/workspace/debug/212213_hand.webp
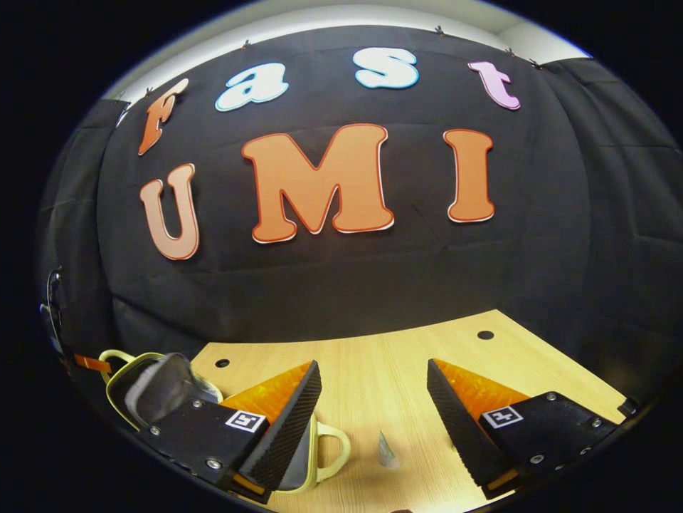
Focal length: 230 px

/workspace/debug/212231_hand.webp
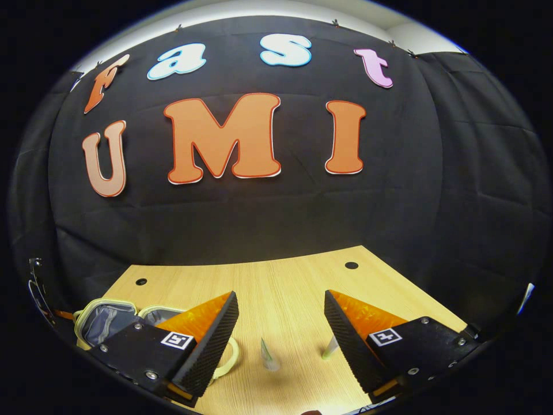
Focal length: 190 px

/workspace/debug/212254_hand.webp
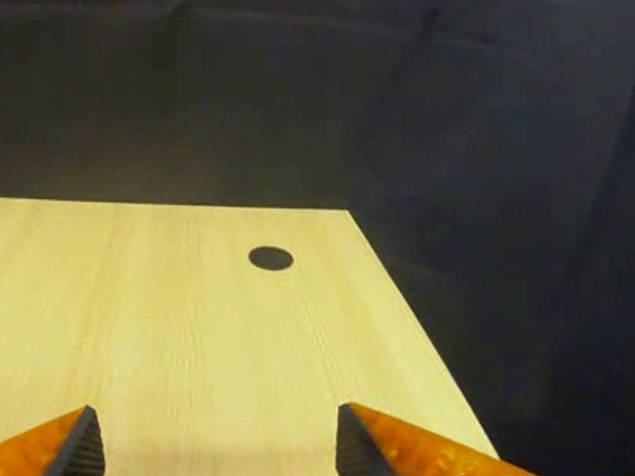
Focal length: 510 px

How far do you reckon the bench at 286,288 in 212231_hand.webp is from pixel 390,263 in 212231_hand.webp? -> Going straight from the bench at 286,288 in 212231_hand.webp to pixel 390,263 in 212231_hand.webp covers 66.5 cm.
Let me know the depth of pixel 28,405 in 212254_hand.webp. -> Pixel 28,405 in 212254_hand.webp lies at roughly 33.4 cm from the camera.
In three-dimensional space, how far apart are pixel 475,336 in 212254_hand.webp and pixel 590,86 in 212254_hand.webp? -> The distance separating pixel 475,336 in 212254_hand.webp and pixel 590,86 in 212254_hand.webp is roughly 50.9 cm.
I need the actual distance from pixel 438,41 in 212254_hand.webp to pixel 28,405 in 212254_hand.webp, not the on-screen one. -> The distance of pixel 438,41 in 212254_hand.webp from pixel 28,405 in 212254_hand.webp is about 66.0 cm.
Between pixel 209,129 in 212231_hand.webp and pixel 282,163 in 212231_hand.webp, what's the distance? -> As the crow flies, pixel 209,129 in 212231_hand.webp to pixel 282,163 in 212231_hand.webp is 26.2 cm.
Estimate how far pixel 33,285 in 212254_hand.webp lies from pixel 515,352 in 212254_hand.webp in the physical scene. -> Pixel 515,352 in 212254_hand.webp and pixel 33,285 in 212254_hand.webp are 75.1 cm apart.
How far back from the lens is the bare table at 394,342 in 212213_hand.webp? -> The estimated depth of the bare table at 394,342 in 212213_hand.webp from the camera is 65.1 cm.
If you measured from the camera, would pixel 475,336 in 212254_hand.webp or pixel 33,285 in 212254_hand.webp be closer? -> Of pixel 33,285 in 212254_hand.webp and pixel 475,336 in 212254_hand.webp, the one nearer the lens is pixel 33,285 in 212254_hand.webp.
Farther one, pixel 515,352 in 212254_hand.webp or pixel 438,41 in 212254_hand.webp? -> Looking at pixel 515,352 in 212254_hand.webp and pixel 438,41 in 212254_hand.webp, the one further back is pixel 515,352 in 212254_hand.webp.
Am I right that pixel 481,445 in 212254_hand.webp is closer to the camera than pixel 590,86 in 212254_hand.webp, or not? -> Yes
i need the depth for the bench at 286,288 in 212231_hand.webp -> Relative to the camera, the bench at 286,288 in 212231_hand.webp sits at a depth of 56.3 cm.
